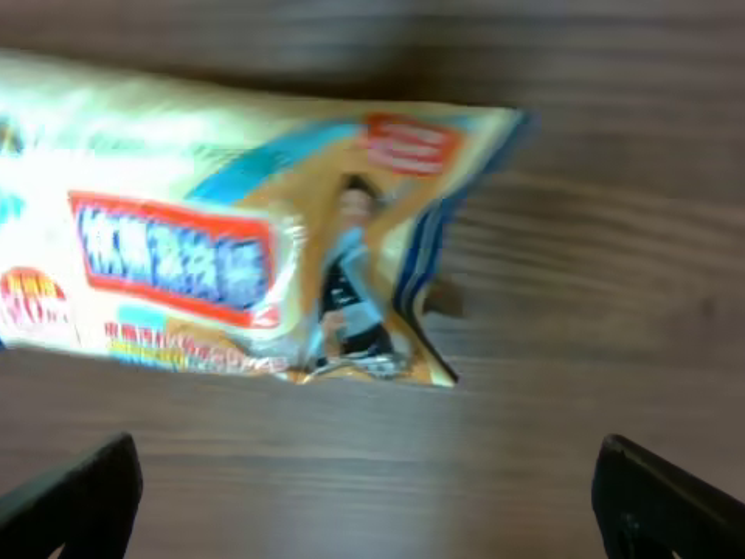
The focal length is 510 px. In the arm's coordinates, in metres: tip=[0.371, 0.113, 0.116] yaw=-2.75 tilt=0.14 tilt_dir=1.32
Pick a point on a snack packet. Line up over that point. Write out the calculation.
Snack packet: pixel (187, 225)
Where the gripper would land: (385, 261)
Offset right in the image ~ -0.064 m
Offset up in the image ~ 0.009 m
Image right, in the arm's axes = (cos(yaw), sin(yaw)) = (cos(-2.75), sin(-2.75)) = (-0.924, -0.382)
Image up, in the arm's axes = (-sin(yaw), cos(yaw)) = (0.382, -0.924)
Move = offset right * image right + offset up * image up = -0.064 * (-0.924, -0.382) + 0.009 * (0.382, -0.924) = (0.063, 0.016) m
Target = tip + move = (0.371, 0.113) + (0.063, 0.016) = (0.434, 0.129) m
Distance to move = sqrt(0.063**2 + 0.016**2) = 0.065 m
Lined up before moving (within 0.02 m)? 0.065 >= 0.02, so no
